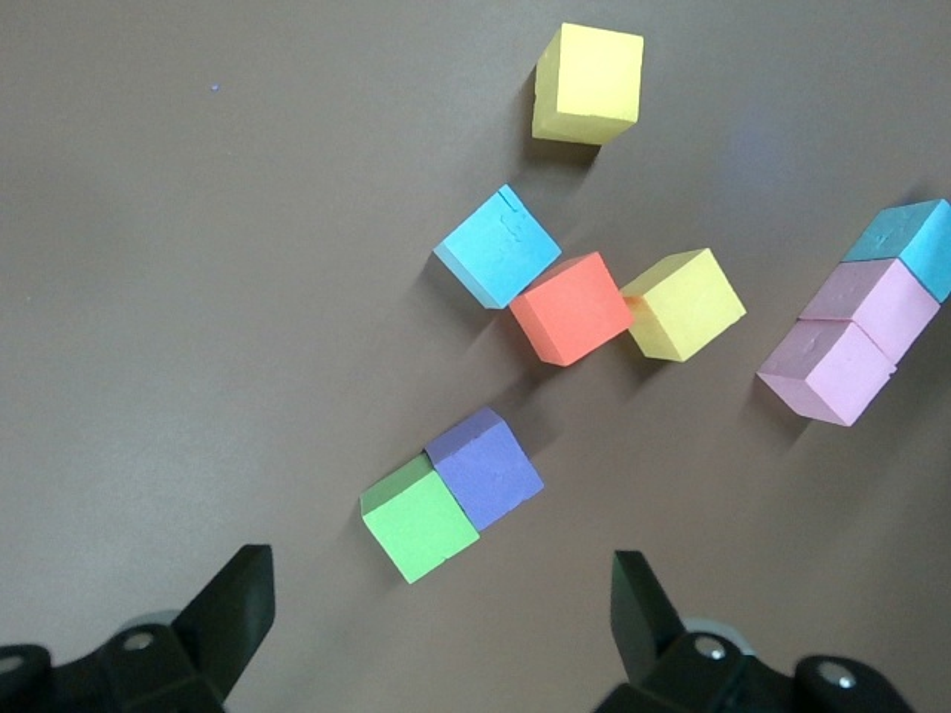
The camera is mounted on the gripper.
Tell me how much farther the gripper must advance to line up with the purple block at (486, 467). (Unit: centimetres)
23.7 cm from the fingertips.

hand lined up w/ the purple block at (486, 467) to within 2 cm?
no

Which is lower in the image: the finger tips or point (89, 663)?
In the image, point (89, 663) appears lower than the finger tips.

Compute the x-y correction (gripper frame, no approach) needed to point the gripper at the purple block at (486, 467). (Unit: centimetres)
The gripper should go 1.4 cm to the right and 3.2 cm down.

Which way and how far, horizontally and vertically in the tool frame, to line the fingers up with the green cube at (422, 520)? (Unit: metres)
Aligning the claw with the green cube at (422, 520) in the gripper's own frame takes 0.030 m to the left and 0.067 m down.

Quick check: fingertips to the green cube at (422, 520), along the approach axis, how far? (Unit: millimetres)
229 mm more.

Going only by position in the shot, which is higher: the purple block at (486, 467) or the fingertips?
In the shot, the purple block at (486, 467) appears higher than the fingertips.

